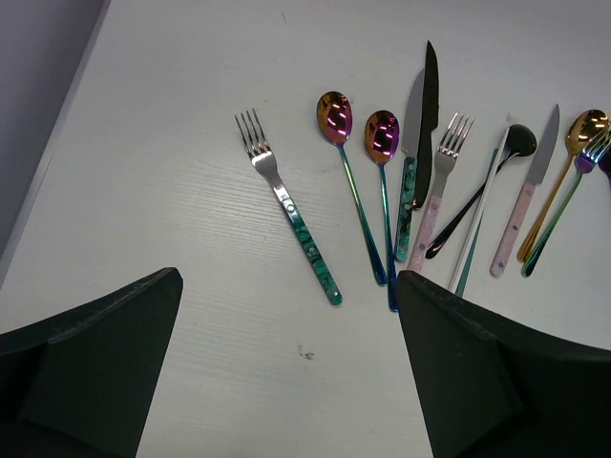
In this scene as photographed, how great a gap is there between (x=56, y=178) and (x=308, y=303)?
27.0 centimetres

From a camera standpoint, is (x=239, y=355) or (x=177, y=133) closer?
(x=239, y=355)

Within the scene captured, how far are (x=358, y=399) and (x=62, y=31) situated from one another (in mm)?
481

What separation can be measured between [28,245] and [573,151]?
0.581 meters

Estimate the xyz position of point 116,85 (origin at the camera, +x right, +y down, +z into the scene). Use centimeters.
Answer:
(-19.2, -15.6, 38.4)

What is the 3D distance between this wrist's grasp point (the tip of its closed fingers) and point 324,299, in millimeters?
214

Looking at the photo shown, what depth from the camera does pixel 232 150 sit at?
381 millimetres

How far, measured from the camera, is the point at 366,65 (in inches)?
16.65

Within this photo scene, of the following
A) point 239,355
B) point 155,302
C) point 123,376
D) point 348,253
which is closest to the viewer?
point 123,376

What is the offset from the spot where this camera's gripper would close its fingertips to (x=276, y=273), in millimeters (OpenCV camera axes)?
(-18, 20, 208)

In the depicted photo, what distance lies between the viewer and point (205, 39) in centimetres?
40.8

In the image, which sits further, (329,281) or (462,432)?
(329,281)

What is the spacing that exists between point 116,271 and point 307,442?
232mm

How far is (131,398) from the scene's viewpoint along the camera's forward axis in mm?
108

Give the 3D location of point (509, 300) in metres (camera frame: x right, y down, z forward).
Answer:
(0.213, 0.067, 0.379)

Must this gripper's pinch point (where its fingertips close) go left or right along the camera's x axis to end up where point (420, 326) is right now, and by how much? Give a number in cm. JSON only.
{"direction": "right", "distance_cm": 4.4}

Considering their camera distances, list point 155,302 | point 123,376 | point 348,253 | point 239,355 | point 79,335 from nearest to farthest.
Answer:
1. point 79,335
2. point 123,376
3. point 155,302
4. point 239,355
5. point 348,253

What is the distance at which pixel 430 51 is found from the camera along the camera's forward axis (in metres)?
0.436

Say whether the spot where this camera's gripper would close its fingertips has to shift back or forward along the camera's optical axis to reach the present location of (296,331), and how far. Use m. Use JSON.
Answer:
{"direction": "forward", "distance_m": 0.198}

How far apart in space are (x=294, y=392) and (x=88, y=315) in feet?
0.900

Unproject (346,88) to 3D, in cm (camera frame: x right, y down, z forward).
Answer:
(5.0, -16.3, 41.3)

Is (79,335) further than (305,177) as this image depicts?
No

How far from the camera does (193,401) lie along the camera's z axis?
0.325 m

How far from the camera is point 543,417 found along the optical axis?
0.061 m

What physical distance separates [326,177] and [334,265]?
0.300 feet

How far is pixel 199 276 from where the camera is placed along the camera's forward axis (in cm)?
34.9

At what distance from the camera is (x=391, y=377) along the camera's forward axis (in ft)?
1.142
